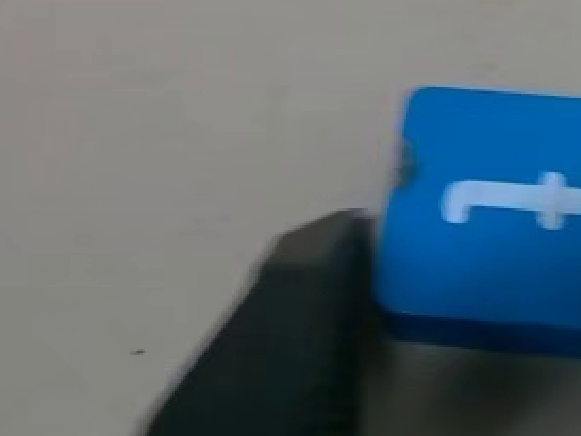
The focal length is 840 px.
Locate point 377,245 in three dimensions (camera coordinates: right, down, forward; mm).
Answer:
(10, 3, 97)

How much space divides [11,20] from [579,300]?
0.100 meters

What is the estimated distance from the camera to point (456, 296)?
8.9 cm

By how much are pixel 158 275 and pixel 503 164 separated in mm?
47

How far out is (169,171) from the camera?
0.120 metres

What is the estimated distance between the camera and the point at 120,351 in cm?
10.9

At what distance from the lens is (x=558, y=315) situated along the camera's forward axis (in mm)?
85

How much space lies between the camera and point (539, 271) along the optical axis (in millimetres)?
88

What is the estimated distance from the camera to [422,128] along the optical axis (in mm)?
100

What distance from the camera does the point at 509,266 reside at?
8.9 cm

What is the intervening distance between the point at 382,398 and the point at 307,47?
54mm

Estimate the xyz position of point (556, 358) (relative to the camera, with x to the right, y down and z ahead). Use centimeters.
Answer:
(3.1, 1.7, 9.7)

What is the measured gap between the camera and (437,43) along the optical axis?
0.122 meters

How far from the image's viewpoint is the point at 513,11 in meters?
0.122

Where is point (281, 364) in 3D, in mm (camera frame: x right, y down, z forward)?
(0, 12, 70)

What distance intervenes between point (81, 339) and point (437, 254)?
0.047 meters

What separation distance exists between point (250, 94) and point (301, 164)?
0.048 feet

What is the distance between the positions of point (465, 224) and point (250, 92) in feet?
0.146
